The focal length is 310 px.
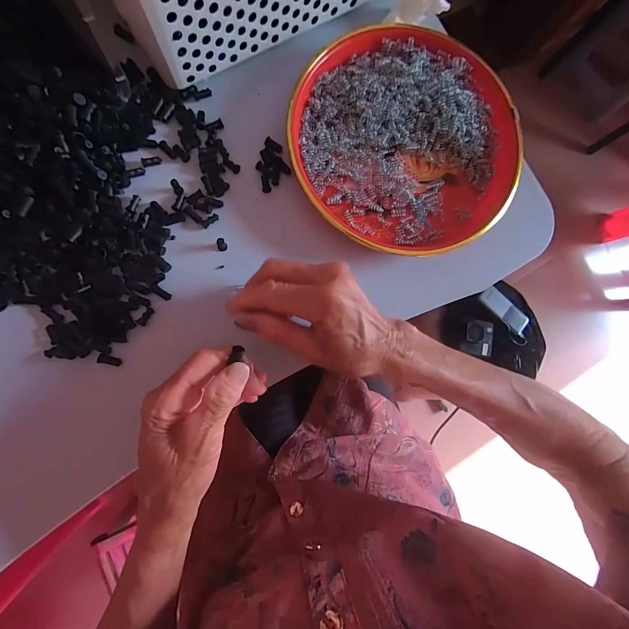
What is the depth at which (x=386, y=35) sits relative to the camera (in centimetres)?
30.1

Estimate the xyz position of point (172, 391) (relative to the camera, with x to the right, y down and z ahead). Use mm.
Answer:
(-94, 51, 208)

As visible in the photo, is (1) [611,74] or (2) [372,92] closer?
(2) [372,92]

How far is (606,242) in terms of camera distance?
1.273 m

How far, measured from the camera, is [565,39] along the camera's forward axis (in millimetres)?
1127

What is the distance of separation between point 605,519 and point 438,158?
12.95 inches

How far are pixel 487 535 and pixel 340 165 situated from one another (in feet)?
1.077

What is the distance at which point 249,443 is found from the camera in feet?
1.357

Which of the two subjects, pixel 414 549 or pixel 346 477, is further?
pixel 346 477

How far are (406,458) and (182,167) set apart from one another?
1.395 ft

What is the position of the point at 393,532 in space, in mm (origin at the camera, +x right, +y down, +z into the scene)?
(63, 173, 251)

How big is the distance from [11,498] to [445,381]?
34.5 cm

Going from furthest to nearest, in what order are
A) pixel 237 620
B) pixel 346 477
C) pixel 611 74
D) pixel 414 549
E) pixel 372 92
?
pixel 611 74
pixel 346 477
pixel 372 92
pixel 414 549
pixel 237 620

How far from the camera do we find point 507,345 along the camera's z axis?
0.712 metres

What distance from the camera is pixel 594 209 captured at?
127.0 centimetres

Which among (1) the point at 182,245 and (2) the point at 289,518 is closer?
(1) the point at 182,245

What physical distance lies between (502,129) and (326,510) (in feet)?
1.378

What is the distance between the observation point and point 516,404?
0.250 m

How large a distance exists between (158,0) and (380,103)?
18.9 cm

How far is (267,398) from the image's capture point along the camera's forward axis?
0.452 meters

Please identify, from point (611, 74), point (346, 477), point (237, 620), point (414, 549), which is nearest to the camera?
point (237, 620)

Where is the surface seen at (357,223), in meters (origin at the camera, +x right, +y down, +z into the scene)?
(0.041, -0.088, 0.305)

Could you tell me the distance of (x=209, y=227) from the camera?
0.288 meters
